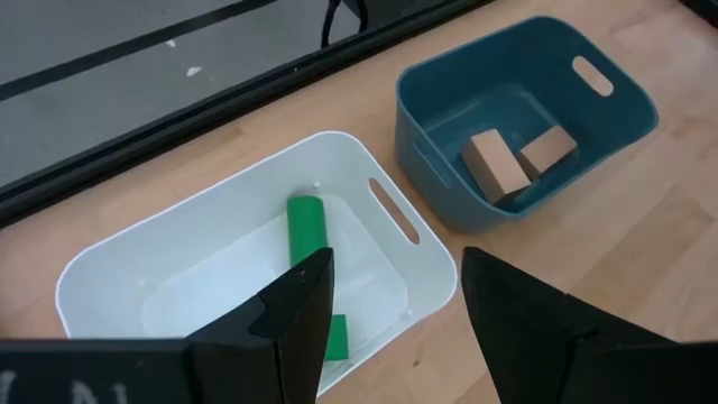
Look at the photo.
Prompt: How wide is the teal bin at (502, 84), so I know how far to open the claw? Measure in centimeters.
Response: ~21.1 centimetres

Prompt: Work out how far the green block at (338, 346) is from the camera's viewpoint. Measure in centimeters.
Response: ~24.5 centimetres

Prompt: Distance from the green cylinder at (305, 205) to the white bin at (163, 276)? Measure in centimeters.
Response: ~11.7 centimetres

